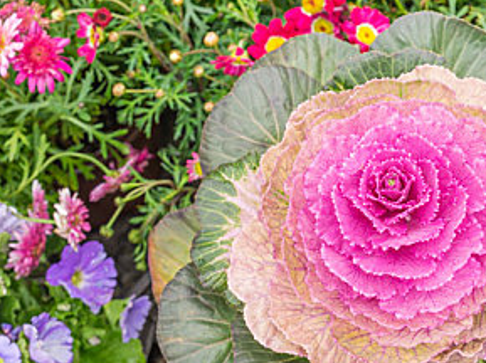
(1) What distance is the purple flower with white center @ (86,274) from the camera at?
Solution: ~830 mm
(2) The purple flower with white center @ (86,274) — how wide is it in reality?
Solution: ~39 mm
